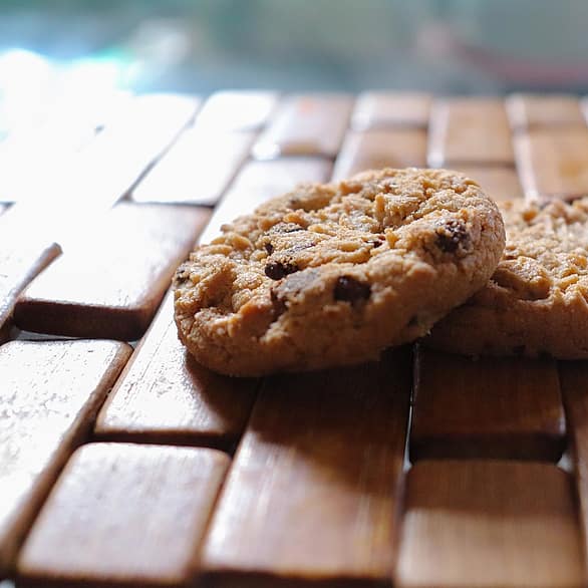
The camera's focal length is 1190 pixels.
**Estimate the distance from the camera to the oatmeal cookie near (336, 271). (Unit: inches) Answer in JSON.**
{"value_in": 8.0}

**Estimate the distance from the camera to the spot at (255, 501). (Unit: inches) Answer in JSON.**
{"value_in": 7.4}

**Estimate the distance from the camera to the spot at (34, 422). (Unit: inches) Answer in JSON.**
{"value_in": 8.0}

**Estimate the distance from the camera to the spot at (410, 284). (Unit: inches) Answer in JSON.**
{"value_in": 7.8}

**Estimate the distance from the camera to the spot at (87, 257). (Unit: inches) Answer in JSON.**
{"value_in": 9.9}

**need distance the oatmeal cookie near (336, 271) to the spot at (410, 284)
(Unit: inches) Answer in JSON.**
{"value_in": 0.5}

